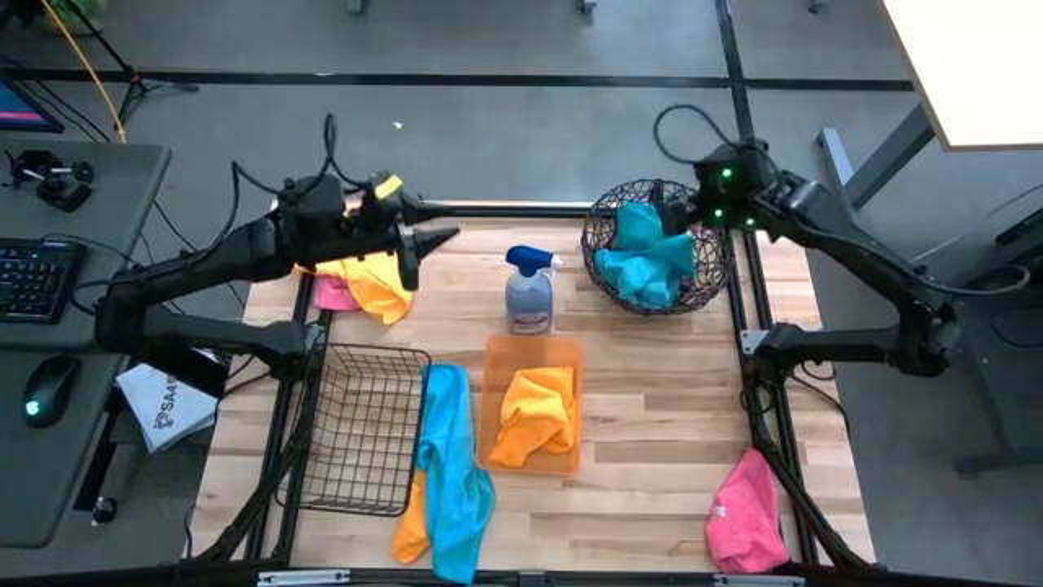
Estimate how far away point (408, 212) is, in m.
0.743
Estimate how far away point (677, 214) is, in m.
0.803
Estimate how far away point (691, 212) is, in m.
0.822
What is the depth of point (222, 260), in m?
0.657
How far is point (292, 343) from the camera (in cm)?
91.2
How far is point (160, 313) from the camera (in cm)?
74.9
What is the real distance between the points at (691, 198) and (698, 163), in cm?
13.8
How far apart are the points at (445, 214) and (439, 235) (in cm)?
5.2
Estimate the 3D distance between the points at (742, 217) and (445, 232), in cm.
42.8
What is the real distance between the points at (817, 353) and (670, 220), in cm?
33.0
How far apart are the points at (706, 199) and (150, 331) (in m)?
0.838
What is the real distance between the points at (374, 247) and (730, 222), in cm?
52.1
